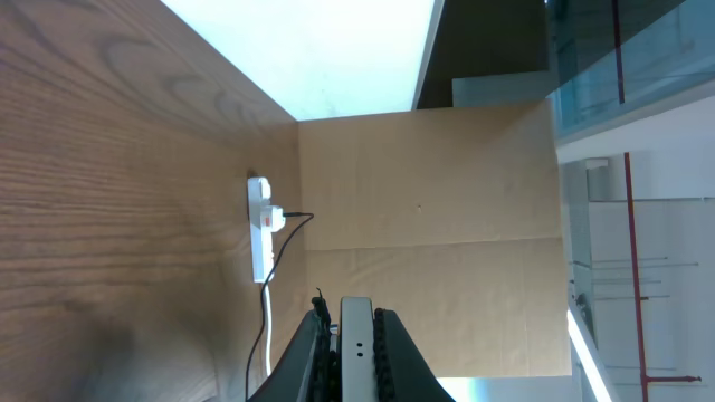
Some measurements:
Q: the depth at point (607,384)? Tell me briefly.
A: Point (607,384) is at a depth of 254.0 cm.
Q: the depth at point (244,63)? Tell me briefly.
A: Point (244,63) is at a depth of 67.6 cm.
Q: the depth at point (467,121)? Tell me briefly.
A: Point (467,121) is at a depth of 109.8 cm.
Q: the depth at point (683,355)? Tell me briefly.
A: Point (683,355) is at a depth of 289.9 cm.
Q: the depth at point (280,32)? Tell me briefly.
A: Point (280,32) is at a depth of 56.5 cm.
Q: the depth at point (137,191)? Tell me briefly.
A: Point (137,191) is at a depth of 39.8 cm.
